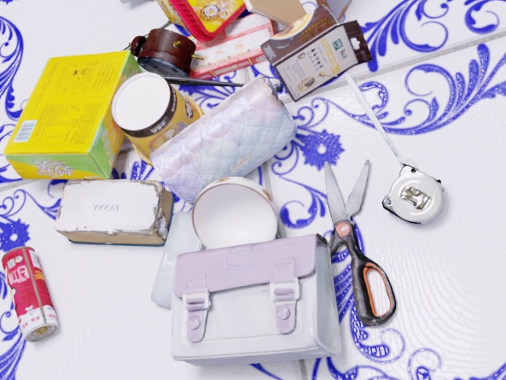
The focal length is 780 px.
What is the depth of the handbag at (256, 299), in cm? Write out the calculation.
Edge pixels: (171, 299), (335, 299)
True size: about 20.3 cm
Size in the image = 335 - 171 = 164 px
Distance = focal length * true size / size in the image = 780 * 20.3 / 164 = 96.5 cm
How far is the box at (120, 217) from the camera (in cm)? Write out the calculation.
Edge pixels: (58, 210), (172, 214)
True size: about 16.7 cm
Size in the image = sqrt((172 - 58)^2 + (214 - 210)^2) = 114 px
Distance = focal length * true size / size in the image = 780 * 16.7 / 114 = 114.3 cm
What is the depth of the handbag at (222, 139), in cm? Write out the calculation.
Edge pixels: (165, 188), (283, 103)
True size: about 19.8 cm
Size in the image = sqrt((283 - 165)^2 + (188 - 103)^2) = 145 px
Distance = focal length * true size / size in the image = 780 * 19.8 / 145 = 106.5 cm
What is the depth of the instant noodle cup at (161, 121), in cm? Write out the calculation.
Edge pixels: (125, 80), (177, 134)
True size: about 11.1 cm
Size in the image = sqrt((177 - 125)^2 + (134 - 80)^2) = 75 px
Distance = focal length * true size / size in the image = 780 * 11.1 / 75 = 115.4 cm
